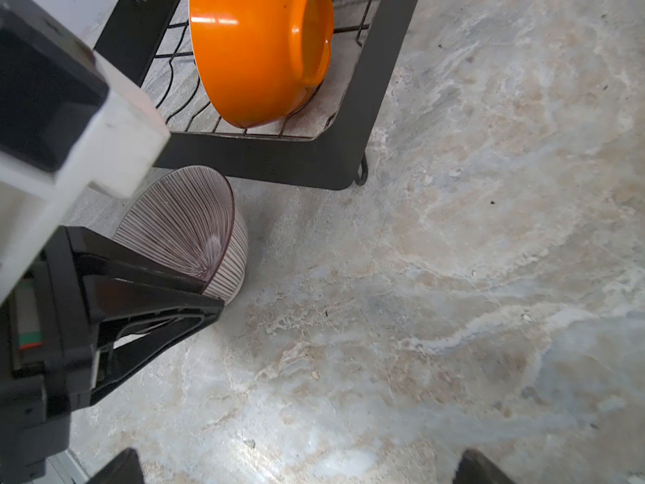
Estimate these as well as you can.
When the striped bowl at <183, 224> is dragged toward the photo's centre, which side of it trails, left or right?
left
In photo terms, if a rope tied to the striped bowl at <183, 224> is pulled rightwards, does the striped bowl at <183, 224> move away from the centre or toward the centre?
toward the centre
